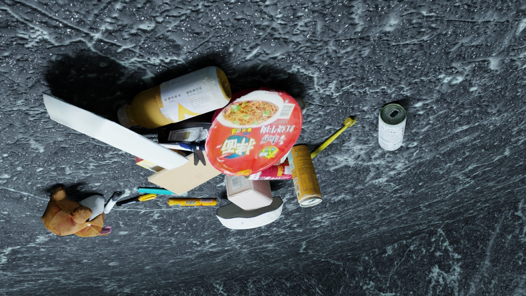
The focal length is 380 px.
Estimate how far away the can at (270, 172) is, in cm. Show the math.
Endpoints: (247, 178), (288, 162)
True span ≈ 11.4 cm
Apparent span = √((288 - 247)² + (178 - 162)²) = 44 px
Depth = focal length · true span / apparent span = 380 · 11.4 / 44 = 98.5 cm
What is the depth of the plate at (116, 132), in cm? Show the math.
Endpoints: (44, 104), (183, 165)
True span ≈ 25.6 cm
Apparent span = √((183 - 44)² + (165 - 104)²) = 152 px
Depth = focal length · true span / apparent span = 380 · 25.6 / 152 = 64.0 cm
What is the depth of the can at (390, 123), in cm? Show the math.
Endpoints: (393, 103), (391, 150)
True span ≈ 11.1 cm
Apparent span = √((393 - 391)² + (150 - 103)²) = 47 px
Depth = focal length · true span / apparent span = 380 · 11.1 / 47 = 89.7 cm
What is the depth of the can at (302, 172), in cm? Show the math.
Endpoints: (296, 145), (312, 206)
True span ≈ 15.4 cm
Apparent span = √((312 - 296)² + (206 - 145)²) = 63 px
Depth = focal length · true span / apparent span = 380 · 15.4 / 63 = 92.9 cm
